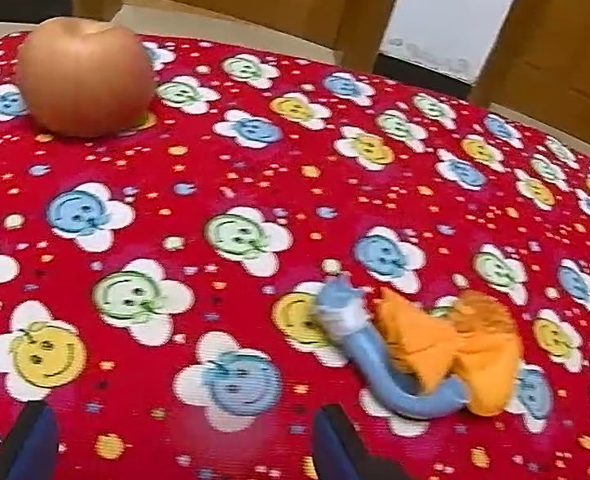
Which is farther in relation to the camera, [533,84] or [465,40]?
[533,84]

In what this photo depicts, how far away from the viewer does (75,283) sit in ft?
0.611

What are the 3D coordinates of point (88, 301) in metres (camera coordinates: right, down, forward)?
(-0.080, 0.024, 0.182)

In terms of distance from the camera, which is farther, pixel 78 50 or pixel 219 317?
pixel 78 50

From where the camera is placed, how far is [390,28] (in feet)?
4.786

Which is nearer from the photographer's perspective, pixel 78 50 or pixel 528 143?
pixel 78 50

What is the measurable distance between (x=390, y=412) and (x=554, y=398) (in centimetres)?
9.9

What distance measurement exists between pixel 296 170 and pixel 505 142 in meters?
0.210

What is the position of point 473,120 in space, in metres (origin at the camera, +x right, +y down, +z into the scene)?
(0.149, -0.098, 0.387)

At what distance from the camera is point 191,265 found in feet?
0.687

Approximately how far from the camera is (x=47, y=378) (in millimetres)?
156

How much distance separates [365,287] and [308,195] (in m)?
0.061

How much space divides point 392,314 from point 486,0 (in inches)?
59.17

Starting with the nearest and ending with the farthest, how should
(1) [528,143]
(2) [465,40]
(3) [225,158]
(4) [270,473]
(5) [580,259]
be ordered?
(4) [270,473]
(3) [225,158]
(5) [580,259]
(1) [528,143]
(2) [465,40]

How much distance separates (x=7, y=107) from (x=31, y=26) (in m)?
1.460

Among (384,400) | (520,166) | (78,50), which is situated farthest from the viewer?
(520,166)

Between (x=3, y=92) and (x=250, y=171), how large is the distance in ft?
0.531

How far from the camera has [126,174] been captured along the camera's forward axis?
23.6 centimetres

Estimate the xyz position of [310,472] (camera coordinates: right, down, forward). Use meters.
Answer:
(0.008, 0.081, 0.164)

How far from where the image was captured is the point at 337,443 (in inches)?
3.93

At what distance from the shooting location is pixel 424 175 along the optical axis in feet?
1.008

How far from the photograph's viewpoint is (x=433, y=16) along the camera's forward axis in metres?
1.414

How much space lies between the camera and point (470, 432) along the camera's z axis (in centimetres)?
19.2
